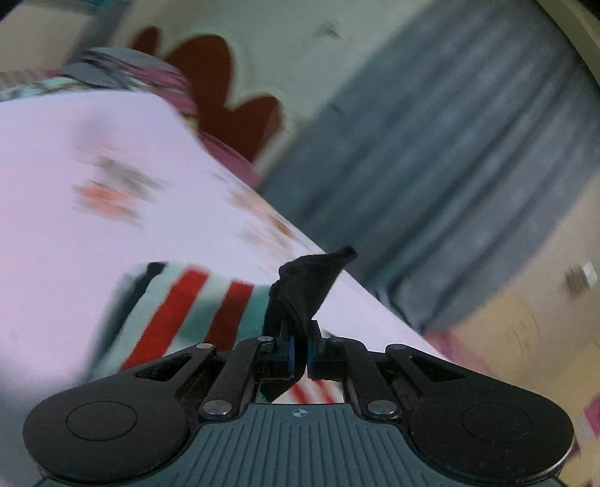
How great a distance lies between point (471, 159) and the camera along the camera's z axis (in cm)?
130.2

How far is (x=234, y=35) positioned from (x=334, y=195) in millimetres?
1173

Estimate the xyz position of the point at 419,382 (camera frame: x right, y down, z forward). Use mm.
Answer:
(33, 35, 67)

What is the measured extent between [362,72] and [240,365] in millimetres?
1590

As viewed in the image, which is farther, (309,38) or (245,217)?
(309,38)

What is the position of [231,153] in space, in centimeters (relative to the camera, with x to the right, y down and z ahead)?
(-38.4, -56.4, 142.7)

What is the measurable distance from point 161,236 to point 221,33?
168.8 centimetres

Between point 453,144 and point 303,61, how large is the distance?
958 mm

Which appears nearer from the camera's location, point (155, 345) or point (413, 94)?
point (155, 345)

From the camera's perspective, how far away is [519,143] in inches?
47.07

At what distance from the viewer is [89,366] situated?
4.81 inches

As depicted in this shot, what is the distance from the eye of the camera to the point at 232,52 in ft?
4.147

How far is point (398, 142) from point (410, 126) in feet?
0.381

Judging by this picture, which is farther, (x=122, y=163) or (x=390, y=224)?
(x=390, y=224)

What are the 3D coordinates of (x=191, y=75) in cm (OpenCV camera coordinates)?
(-65.5, -107.7, 131.0)

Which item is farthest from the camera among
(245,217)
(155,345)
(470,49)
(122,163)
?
(470,49)

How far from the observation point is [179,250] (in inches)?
10.11

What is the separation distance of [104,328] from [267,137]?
147.2 cm

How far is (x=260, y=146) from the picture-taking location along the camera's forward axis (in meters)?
1.455

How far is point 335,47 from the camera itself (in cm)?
124.6

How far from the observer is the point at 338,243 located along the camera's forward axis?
157.7cm

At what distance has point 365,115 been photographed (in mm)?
1312

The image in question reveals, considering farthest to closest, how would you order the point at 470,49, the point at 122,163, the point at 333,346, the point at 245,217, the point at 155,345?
1. the point at 470,49
2. the point at 245,217
3. the point at 122,163
4. the point at 155,345
5. the point at 333,346
